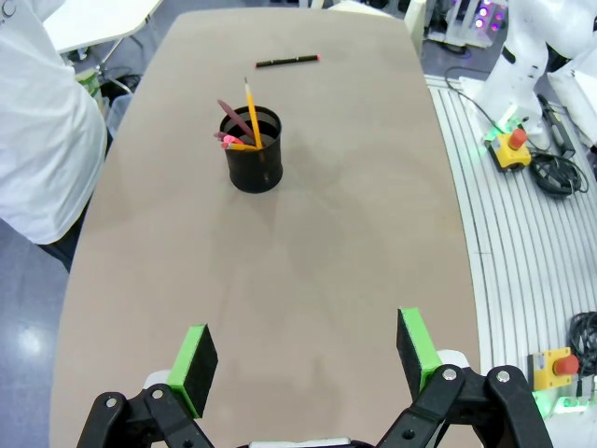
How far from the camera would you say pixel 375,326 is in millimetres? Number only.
419
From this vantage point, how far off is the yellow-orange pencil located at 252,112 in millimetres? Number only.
404
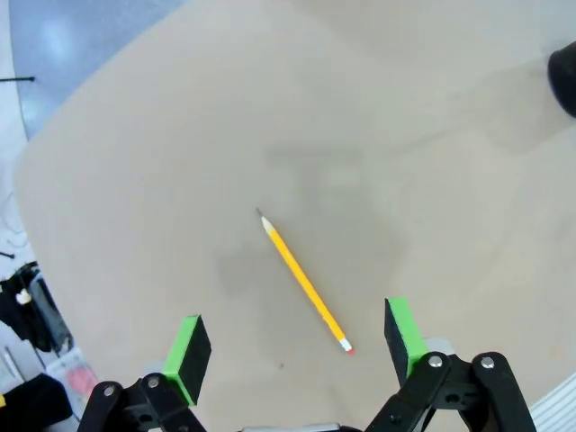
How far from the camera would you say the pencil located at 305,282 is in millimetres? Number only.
288
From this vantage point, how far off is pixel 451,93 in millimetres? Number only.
263
